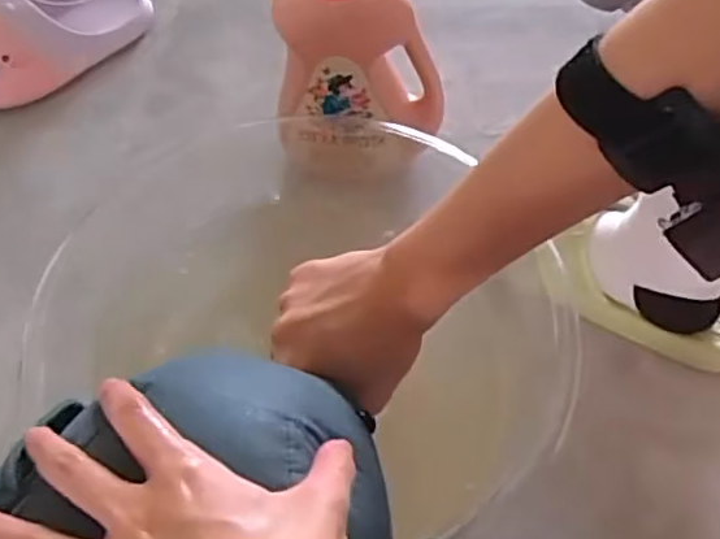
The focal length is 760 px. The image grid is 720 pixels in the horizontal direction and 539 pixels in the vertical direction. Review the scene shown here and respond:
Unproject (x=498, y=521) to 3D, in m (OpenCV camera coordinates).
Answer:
(0.094, 0.171, 0.525)

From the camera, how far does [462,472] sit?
54.2 cm

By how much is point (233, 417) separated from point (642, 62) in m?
0.196

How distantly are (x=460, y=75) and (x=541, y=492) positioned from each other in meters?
0.443

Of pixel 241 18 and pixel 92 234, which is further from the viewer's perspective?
pixel 241 18

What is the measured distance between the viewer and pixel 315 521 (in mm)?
251

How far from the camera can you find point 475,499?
534 mm

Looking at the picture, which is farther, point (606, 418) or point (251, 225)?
point (251, 225)

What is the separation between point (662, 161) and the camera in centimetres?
27.4

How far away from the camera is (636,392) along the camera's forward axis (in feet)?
1.841

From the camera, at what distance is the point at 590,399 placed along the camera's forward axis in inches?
21.94

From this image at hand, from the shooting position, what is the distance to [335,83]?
2.017ft

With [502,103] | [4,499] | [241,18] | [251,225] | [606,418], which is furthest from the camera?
[241,18]

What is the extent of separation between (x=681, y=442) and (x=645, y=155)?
342 mm

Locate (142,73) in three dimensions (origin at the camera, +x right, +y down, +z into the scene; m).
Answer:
(-0.232, -0.209, 0.795)

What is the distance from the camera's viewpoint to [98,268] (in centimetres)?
58.1

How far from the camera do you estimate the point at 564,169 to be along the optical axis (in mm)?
292

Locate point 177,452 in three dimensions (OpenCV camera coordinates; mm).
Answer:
(-64, 64, 266)

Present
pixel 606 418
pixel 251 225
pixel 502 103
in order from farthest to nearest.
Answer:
pixel 502 103 → pixel 251 225 → pixel 606 418

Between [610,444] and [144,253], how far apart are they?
1.214 feet

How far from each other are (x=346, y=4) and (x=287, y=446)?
1.313ft

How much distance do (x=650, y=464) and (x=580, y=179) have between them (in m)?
0.323

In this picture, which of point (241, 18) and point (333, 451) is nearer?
point (333, 451)
